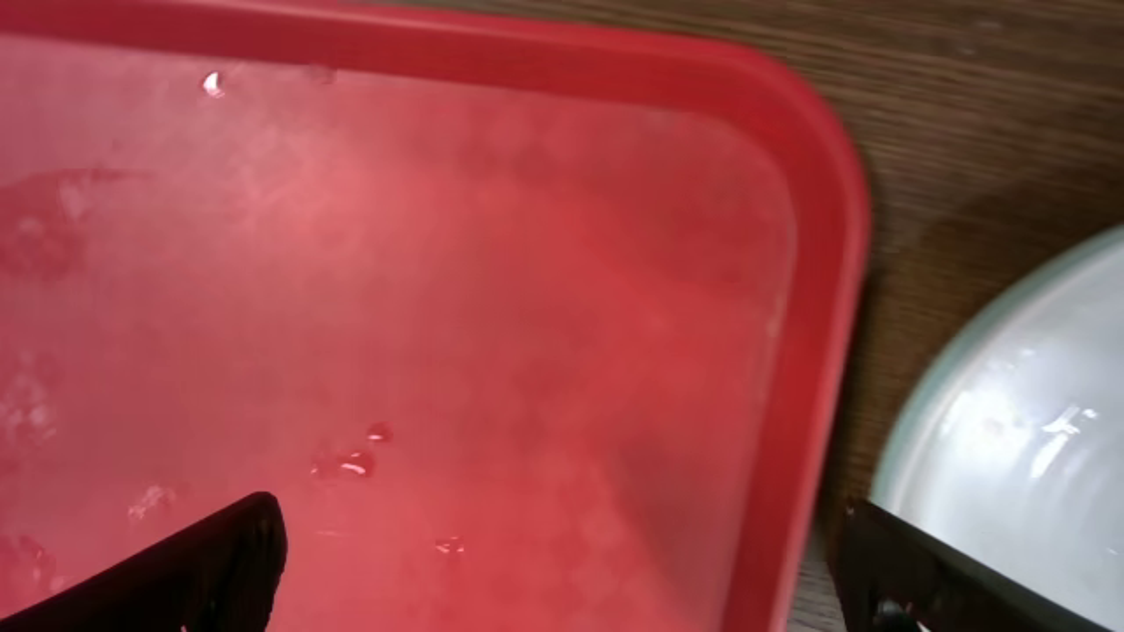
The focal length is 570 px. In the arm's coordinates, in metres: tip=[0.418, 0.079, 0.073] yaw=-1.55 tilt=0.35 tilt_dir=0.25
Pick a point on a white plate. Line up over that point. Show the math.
White plate: at (1001, 467)
Where the gripper would land: (579, 403)
Gap right in the image ≈ 0.123 m
Gap up in the image ≈ -0.015 m
Image right, in the arm's axes = (cos(yaw), sin(yaw)) = (cos(-1.55), sin(-1.55)) = (0.021, -1.000)
Image up, in the arm's axes = (-sin(yaw), cos(yaw)) = (1.000, 0.021)
Move = gap right × image right + gap up × image up = 0.123 × (0.021, -1.000) + (-0.015) × (1.000, 0.021) = (-0.012, -0.123) m
New position = tip + move = (0.418, 0.079) + (-0.012, -0.123) = (0.406, -0.044) m
Distance to move = √((-0.012)² + (-0.123)²) = 0.124 m
Lined up before the move (within 0.02 m)? 0.124 ≥ 0.02, so no
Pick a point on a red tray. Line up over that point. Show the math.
Red tray: at (431, 255)
Where the gripper would land: (579, 403)
Gap right in the image ≈ -0.046 m
Gap up in the image ≈ 0.045 m
Image right, in the arm's axes = (cos(yaw), sin(yaw)) = (cos(-1.55), sin(-1.55)) = (0.021, -1.000)
Image up, in the arm's axes = (-sin(yaw), cos(yaw)) = (1.000, 0.021)
Move = gap right × image right + gap up × image up = -0.046 × (0.021, -1.000) + 0.045 × (1.000, 0.021) = (0.044, 0.047) m
New position = tip + move = (0.418, 0.079) + (0.044, 0.047) = (0.462, 0.126) m
Distance to move = √(0.044² + 0.047²) = 0.064 m
Lined up before the move (within 0.02 m)? 0.064 ≥ 0.02, so no
